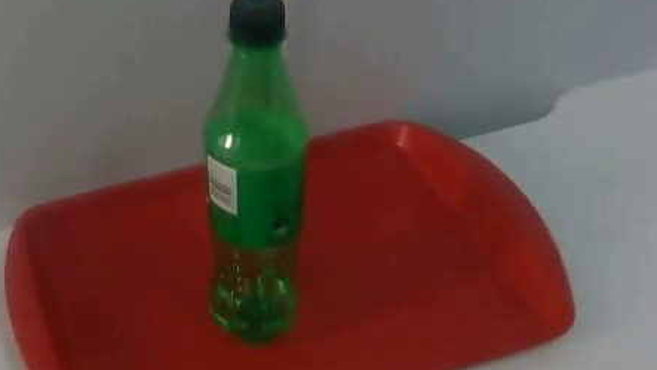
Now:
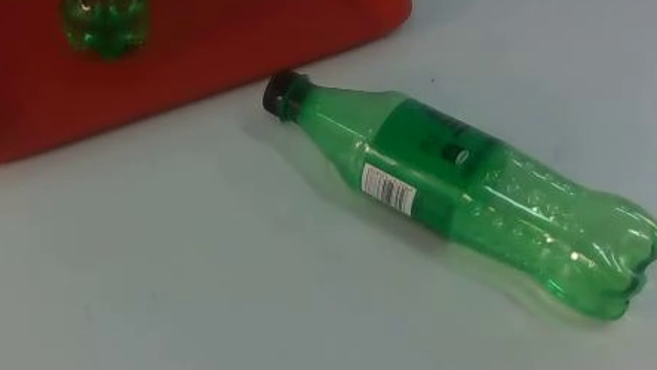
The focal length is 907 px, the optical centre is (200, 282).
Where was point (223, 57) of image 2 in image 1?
[371, 354]
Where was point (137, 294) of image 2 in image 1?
out of view
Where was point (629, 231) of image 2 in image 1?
out of view
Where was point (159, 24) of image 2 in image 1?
[307, 306]
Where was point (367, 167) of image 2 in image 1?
out of view
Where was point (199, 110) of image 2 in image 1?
out of view
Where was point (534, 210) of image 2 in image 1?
out of view
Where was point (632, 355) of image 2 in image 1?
out of view
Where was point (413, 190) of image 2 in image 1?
out of view
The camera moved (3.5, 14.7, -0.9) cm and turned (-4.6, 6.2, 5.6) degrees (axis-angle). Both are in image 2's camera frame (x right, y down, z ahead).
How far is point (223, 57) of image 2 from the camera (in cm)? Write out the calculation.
Same point in image 1: (371, 354)
Lens distortion: small
Without the rotation = (371, 354) rotated by (4.6, -6.2, -5.6) degrees = (273, 269)
Disparity in y = 269 - 57 = 212 px
Pixels from centre = 269 - 282 = -13 px
Depth = (focal length * move down - pixels from centre * move ahead) / disparity = (907 * 14.7 - (-13) * (-0.9)) / 212 = (13332.9 - 11.7) / 212 = 13321.2 / 212 = 62.8 cm
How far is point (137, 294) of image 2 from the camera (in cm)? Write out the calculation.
Same point in image 1: out of view, so can't triangulate
Depth ≈ 50.5 cm
